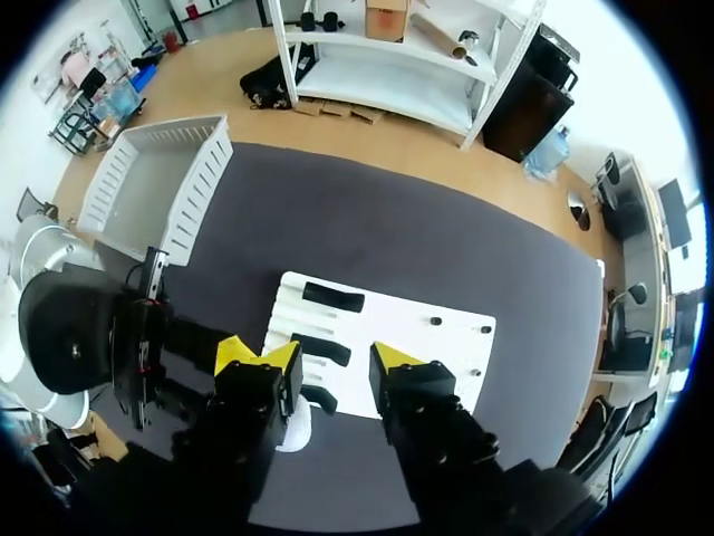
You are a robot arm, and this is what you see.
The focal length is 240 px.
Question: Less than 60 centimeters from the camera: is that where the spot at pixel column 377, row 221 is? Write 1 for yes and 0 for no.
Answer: 1

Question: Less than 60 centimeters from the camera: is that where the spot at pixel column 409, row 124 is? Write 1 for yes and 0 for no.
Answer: 0

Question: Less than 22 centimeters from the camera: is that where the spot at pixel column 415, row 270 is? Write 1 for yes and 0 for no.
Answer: 0

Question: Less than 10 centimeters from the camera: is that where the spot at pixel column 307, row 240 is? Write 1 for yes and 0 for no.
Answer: 0

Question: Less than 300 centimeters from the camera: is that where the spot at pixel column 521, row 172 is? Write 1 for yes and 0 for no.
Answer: 1

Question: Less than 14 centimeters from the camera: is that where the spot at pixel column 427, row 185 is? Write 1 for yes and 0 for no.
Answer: 0

